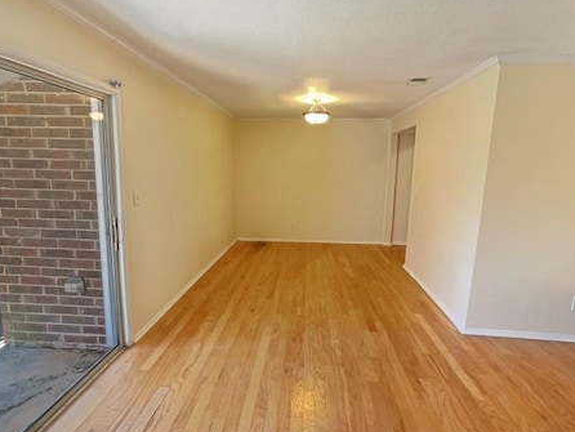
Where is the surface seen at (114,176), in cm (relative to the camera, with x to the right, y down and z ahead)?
(-124, -28, 227)

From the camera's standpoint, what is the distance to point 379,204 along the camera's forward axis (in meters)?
5.90

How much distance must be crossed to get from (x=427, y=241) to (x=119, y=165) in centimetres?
333

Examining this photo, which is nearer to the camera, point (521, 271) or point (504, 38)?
point (504, 38)

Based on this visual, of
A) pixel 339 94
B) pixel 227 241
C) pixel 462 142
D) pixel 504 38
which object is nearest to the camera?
pixel 504 38

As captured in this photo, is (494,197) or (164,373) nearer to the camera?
(164,373)

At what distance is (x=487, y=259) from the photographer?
2.72 metres

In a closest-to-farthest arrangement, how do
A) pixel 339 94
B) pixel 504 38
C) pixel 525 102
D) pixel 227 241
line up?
pixel 504 38 → pixel 525 102 → pixel 339 94 → pixel 227 241

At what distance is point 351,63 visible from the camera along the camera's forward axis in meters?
2.65

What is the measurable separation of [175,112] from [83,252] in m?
1.60

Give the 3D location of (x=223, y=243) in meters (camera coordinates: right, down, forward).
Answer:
(-1.05, 0.45, 5.22)

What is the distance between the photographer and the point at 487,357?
8.12 ft

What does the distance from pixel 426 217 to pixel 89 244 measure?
11.5 feet

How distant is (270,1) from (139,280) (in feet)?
7.17

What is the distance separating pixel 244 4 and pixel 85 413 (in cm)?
241

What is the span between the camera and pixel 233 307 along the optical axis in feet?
10.6

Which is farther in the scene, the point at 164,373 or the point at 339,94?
the point at 339,94

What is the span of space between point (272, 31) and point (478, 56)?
156 cm

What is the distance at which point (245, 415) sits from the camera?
182cm

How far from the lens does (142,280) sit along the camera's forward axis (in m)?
2.65

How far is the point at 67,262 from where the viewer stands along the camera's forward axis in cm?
233

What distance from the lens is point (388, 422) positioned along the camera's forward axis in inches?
71.1

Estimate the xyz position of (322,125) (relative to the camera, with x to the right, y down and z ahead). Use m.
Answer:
(0.61, -1.58, 5.71)
